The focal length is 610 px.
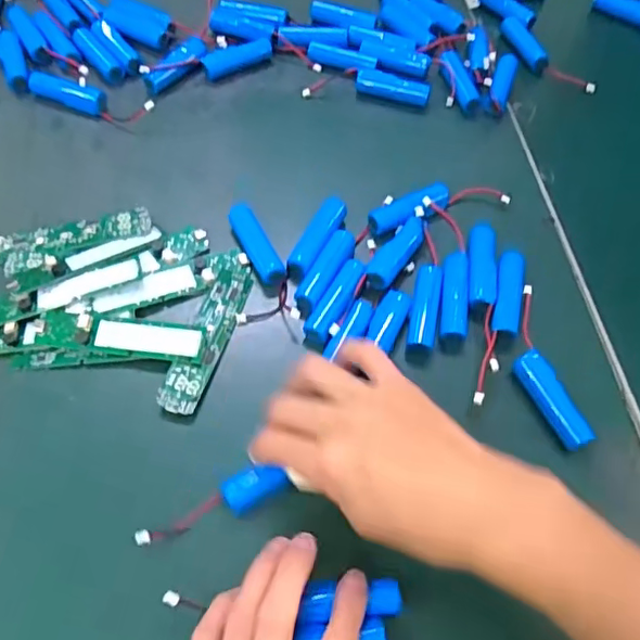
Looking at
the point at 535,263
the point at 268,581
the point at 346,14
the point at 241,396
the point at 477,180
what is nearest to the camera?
the point at 268,581

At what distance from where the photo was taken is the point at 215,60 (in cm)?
54.9

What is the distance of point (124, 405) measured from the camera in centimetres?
39.3

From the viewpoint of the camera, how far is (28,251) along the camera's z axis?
1.467 ft

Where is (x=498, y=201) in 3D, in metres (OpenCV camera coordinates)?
(0.145, -0.097, 0.494)

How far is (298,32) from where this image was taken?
572mm

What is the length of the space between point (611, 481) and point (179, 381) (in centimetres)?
28.5

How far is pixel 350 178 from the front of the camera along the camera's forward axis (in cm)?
51.8

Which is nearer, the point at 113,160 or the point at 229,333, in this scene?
the point at 229,333

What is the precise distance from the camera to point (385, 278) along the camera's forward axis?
0.43 metres

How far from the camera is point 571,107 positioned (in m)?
0.57

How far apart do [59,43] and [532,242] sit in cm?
44.9

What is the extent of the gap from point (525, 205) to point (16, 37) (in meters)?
0.48

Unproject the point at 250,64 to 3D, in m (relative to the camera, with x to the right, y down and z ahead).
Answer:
(-0.065, -0.236, 0.560)

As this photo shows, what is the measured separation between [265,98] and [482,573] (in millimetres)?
432

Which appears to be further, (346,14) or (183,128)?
(346,14)

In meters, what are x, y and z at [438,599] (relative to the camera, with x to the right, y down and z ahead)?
(0.068, 0.159, 0.347)

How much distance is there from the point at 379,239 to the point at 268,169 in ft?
0.39

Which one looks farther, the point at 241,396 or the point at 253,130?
the point at 253,130

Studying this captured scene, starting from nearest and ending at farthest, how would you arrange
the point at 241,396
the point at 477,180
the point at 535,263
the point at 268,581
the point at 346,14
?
the point at 268,581 < the point at 241,396 < the point at 535,263 < the point at 477,180 < the point at 346,14

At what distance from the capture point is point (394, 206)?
46.8 centimetres

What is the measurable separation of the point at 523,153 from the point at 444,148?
0.07 metres

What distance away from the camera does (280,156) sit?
52.1 cm
